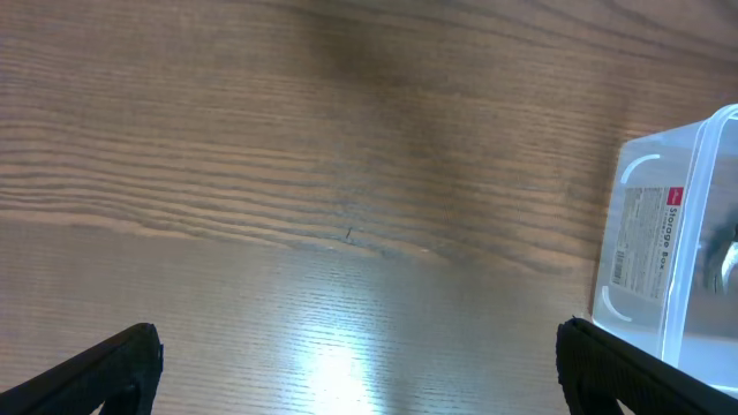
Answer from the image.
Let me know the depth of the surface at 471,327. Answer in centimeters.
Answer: Roughly 32.6 cm from the viewpoint.
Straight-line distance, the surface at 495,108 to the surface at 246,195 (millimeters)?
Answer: My estimate is 222 mm.
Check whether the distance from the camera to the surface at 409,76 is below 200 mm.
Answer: no
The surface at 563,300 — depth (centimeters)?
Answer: About 32.6 cm.
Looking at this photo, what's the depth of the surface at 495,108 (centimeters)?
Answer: The surface at 495,108 sits about 31.5 cm away.
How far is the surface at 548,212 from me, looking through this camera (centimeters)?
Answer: Somewhere near 32.1 cm.
